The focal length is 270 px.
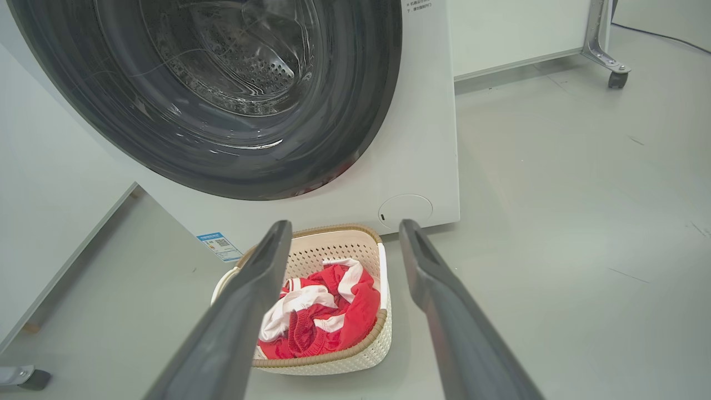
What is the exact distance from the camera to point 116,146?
451 mm

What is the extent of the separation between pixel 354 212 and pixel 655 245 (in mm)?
531

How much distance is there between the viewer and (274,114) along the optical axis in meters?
0.453

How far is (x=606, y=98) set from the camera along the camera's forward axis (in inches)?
29.80

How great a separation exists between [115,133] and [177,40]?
7.06 inches

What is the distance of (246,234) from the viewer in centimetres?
62.3

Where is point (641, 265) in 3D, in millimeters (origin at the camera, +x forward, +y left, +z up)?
(432, -467, -70)

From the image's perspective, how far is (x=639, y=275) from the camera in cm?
42.3

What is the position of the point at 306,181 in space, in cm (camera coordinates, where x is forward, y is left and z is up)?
(47.8, 8.7, 7.1)

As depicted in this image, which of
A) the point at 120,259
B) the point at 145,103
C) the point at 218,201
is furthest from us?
the point at 120,259

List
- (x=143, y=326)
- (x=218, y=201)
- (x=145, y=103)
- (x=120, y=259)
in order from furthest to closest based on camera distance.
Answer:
1. (x=120, y=259)
2. (x=143, y=326)
3. (x=218, y=201)
4. (x=145, y=103)

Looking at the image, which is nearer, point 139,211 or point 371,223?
point 371,223

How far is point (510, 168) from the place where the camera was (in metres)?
0.683

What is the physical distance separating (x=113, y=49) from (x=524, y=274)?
741mm

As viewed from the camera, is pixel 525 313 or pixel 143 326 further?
pixel 143 326

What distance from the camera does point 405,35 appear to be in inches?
13.84

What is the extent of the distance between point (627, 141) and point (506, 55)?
0.457 metres

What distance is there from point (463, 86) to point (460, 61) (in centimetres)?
19.0

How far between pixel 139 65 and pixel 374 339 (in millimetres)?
527

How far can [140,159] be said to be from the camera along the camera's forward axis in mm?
461

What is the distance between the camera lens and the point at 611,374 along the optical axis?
351mm

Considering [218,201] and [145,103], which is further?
[218,201]

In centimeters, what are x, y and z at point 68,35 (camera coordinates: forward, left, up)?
(34.0, 38.5, 25.1)
